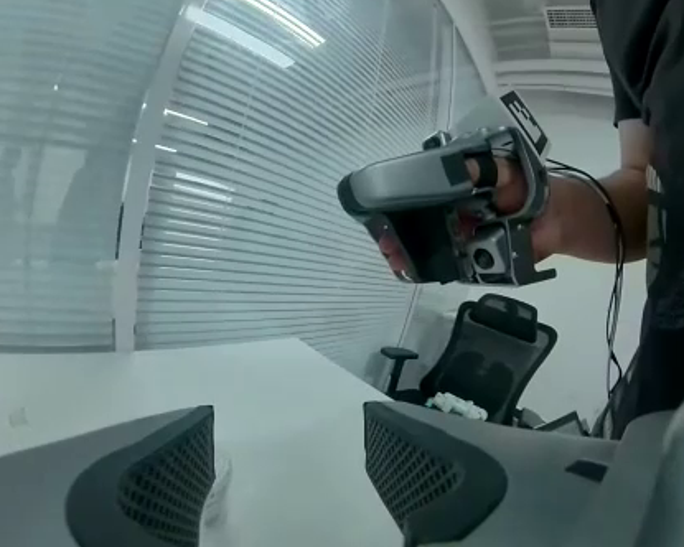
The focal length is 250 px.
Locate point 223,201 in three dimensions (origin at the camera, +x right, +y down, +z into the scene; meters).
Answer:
(-0.217, -0.138, 0.421)

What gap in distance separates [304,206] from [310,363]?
1.159 ft

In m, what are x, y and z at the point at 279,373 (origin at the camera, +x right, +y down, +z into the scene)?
(-0.108, 0.181, 0.416)

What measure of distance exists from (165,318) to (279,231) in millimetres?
299

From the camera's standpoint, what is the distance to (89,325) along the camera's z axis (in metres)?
0.262

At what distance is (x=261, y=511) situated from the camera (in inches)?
6.29

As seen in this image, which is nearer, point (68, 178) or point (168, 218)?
point (68, 178)

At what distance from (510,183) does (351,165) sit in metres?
0.555

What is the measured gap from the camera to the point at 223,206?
16.67 inches

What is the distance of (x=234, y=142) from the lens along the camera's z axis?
40.9cm

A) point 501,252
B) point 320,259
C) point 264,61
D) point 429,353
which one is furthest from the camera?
point 429,353

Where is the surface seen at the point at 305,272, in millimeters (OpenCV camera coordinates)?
(-90, -2, 619)

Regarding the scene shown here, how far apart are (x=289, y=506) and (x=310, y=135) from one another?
649mm

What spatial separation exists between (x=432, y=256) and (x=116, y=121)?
45.2 cm

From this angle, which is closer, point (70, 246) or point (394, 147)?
point (70, 246)

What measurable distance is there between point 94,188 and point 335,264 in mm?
574

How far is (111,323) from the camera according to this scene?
0.290 meters

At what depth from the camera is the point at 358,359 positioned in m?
0.920

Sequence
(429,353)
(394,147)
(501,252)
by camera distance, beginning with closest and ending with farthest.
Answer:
(501,252), (394,147), (429,353)

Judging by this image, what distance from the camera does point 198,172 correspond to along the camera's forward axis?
1.223 feet

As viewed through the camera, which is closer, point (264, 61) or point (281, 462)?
point (281, 462)

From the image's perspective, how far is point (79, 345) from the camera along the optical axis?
0.250 metres

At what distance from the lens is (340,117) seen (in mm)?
591
